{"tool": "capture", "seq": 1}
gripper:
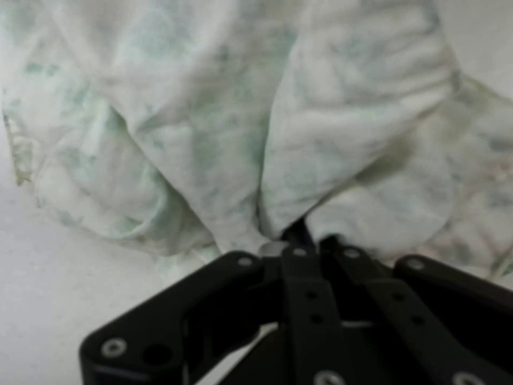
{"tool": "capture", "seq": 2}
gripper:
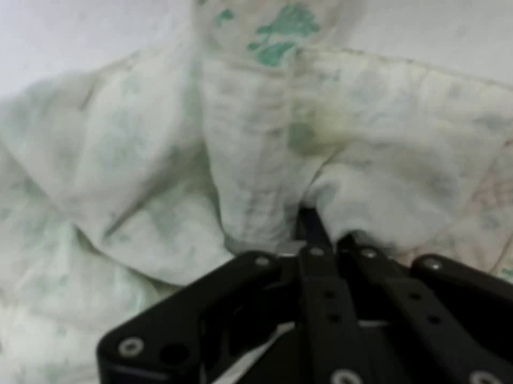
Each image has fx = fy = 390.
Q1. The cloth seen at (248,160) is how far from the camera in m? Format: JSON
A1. {"result_m": 0.136}

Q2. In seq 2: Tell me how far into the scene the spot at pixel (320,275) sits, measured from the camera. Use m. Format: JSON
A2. {"result_m": 0.110}

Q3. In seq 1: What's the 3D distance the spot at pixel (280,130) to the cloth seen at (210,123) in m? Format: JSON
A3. {"result_m": 0.024}

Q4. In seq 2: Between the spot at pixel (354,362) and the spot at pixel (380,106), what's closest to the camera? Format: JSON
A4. {"result": "spot at pixel (354,362)"}

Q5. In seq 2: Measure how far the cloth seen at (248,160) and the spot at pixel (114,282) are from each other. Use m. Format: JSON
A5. {"result_m": 0.076}

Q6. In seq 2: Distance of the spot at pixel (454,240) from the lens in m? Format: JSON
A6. {"result_m": 0.156}

